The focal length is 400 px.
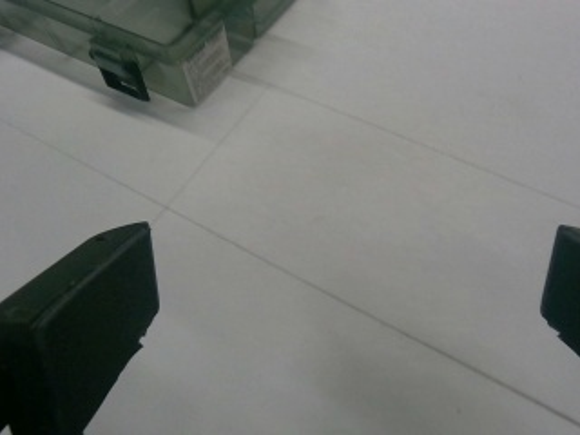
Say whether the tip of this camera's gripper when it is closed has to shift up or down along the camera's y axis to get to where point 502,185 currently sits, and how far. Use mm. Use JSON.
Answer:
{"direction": "up", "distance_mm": 22}

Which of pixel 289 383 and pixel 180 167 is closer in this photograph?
pixel 289 383

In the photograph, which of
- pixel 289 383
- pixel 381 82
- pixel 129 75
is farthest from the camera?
pixel 381 82

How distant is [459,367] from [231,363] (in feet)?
0.292

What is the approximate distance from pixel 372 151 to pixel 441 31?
0.351 feet

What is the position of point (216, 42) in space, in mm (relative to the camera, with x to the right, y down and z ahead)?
(-37, -90, 204)

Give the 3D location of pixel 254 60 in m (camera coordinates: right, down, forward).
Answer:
(-0.021, -0.094, 0.236)

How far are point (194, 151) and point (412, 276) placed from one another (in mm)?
124

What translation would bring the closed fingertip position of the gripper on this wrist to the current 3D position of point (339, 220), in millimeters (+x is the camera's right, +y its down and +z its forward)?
(8, -5, 71)

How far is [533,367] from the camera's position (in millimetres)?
148

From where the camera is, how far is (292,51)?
239 mm

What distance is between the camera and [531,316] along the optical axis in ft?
0.513

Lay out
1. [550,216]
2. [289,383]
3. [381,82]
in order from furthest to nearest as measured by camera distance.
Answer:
[381,82]
[550,216]
[289,383]

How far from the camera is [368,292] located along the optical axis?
0.166m

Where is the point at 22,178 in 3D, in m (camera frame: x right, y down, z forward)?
(-0.134, -0.020, 0.204)

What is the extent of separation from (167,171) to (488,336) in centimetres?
16.5

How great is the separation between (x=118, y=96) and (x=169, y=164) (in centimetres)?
6.0

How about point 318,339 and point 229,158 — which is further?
point 229,158

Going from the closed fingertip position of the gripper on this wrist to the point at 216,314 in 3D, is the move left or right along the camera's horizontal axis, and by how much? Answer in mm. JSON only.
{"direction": "left", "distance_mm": 45}

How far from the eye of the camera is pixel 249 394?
0.150 m

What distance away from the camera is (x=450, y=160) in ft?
0.642

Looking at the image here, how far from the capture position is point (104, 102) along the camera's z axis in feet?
0.743

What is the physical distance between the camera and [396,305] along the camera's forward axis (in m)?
0.162

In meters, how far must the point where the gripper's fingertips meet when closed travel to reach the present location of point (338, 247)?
0.065

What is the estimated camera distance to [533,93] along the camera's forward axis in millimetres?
214

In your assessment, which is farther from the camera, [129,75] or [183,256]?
[129,75]

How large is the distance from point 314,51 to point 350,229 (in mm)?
122
